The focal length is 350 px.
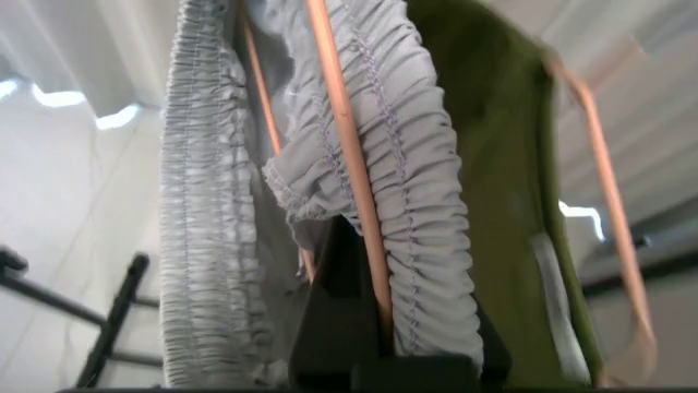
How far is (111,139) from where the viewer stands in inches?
47.55

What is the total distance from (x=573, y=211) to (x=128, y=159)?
176.3 centimetres

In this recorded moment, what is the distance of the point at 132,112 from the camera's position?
1.252m

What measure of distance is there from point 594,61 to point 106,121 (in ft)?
4.973

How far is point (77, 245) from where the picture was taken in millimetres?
1029

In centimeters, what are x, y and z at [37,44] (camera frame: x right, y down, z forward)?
(-90.9, -44.8, 101.2)

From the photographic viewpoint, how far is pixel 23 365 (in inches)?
34.07

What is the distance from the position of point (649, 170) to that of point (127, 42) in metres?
1.770

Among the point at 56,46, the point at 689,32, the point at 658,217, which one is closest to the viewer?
the point at 689,32

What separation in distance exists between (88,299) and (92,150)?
513mm

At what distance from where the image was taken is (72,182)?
1.111m

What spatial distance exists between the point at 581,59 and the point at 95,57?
53.79 inches

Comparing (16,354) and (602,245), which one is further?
(602,245)

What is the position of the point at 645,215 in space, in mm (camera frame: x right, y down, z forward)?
(1199, 76, 1381)

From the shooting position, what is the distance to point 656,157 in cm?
116.7

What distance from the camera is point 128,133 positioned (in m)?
1.229

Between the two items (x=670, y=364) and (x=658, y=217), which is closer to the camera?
(x=670, y=364)

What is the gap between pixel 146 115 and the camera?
4.145 feet

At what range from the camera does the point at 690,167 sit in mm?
1186

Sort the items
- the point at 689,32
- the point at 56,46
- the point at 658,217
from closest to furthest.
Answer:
the point at 689,32, the point at 56,46, the point at 658,217

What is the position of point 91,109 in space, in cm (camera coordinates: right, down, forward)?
(-87.3, -29.7, 117.9)

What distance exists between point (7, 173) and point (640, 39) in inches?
71.14
